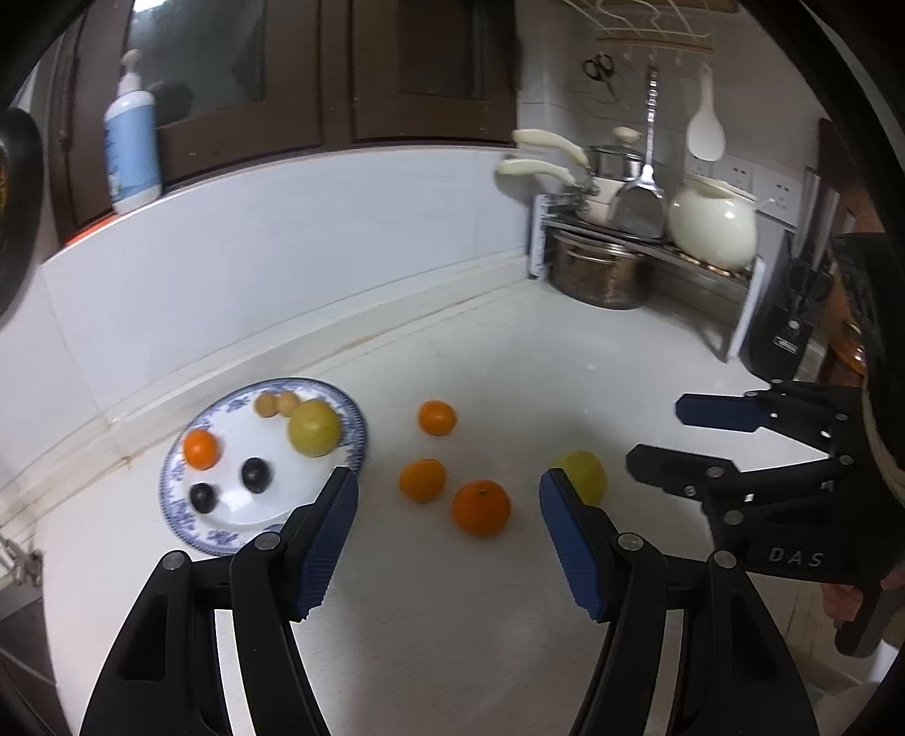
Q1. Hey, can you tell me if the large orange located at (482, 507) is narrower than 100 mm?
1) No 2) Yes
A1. 2) Yes

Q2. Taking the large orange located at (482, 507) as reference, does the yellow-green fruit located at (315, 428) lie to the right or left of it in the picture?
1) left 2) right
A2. 1) left

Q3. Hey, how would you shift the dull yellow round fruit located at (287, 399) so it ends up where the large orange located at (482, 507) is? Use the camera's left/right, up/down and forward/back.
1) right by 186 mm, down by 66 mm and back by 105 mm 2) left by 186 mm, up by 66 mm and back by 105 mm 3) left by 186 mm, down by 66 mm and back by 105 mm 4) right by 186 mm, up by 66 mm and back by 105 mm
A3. 1) right by 186 mm, down by 66 mm and back by 105 mm

